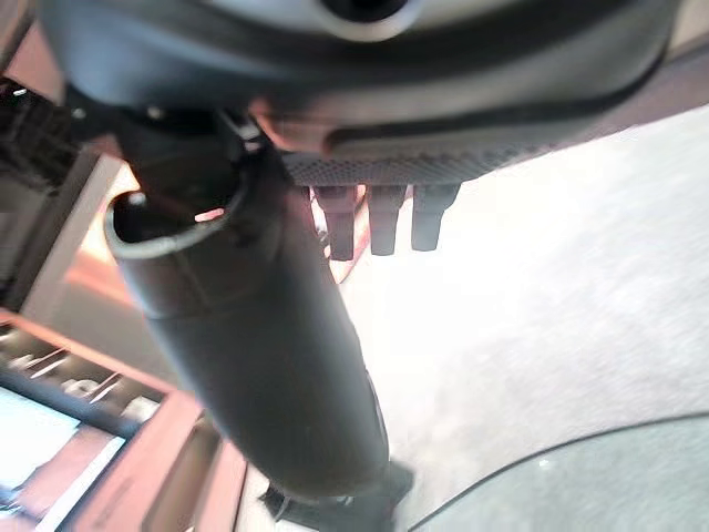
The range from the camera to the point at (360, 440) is 7.1 centimeters.
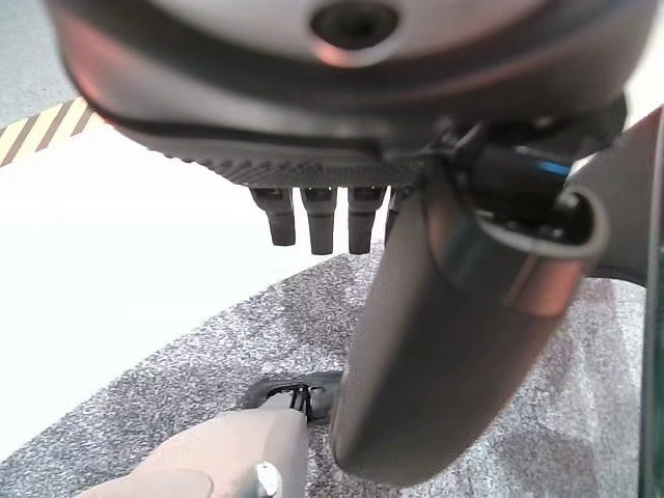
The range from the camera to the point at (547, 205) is 5.1 centimeters.
